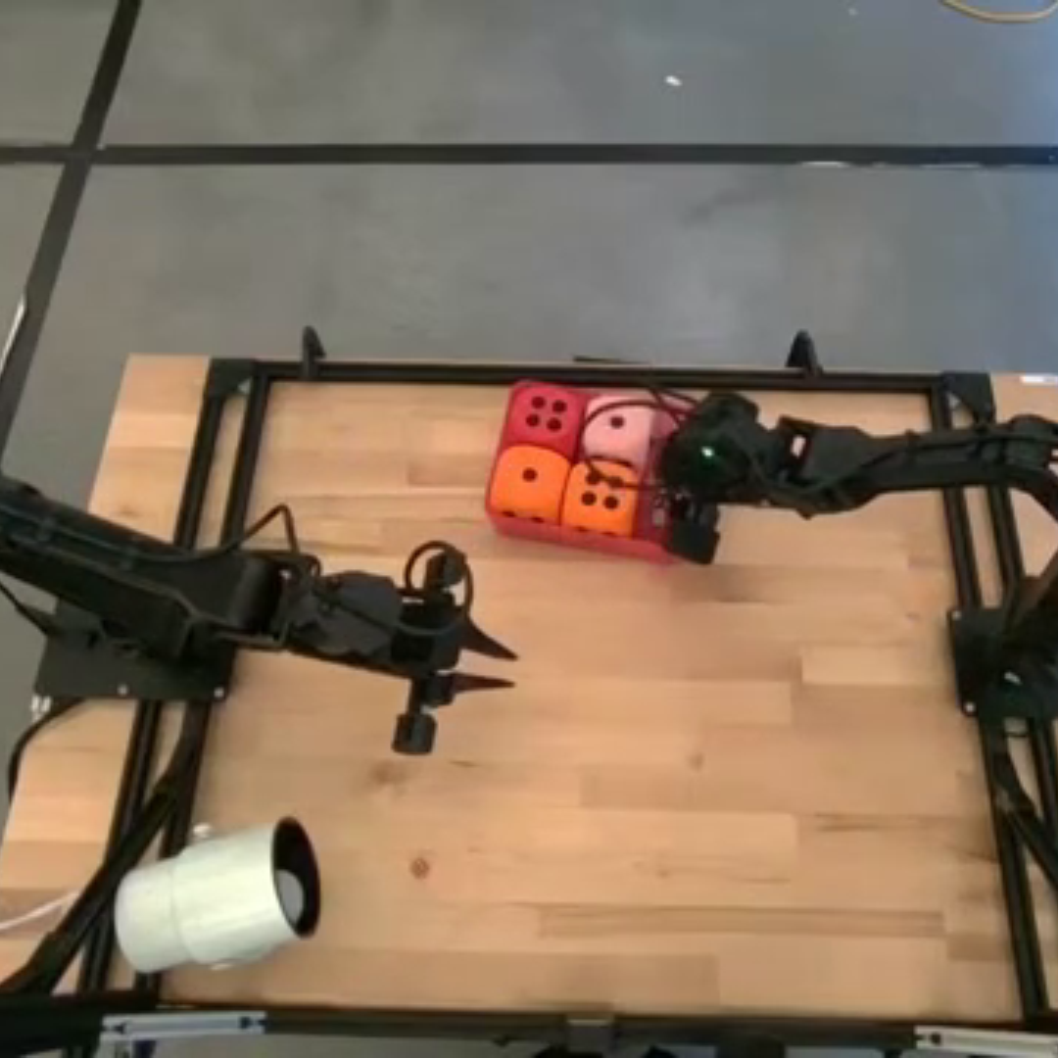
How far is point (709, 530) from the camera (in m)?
1.000
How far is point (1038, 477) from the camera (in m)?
0.708
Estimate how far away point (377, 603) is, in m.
0.718
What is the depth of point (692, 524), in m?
0.989
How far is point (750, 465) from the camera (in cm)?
88.2
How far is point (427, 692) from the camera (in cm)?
80.1
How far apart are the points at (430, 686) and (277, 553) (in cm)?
16.9
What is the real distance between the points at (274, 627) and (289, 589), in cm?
3.3
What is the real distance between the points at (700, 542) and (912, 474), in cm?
26.6
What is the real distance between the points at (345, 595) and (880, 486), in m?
0.463
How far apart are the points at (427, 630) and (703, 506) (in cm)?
37.0
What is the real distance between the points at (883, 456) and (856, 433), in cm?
4.3
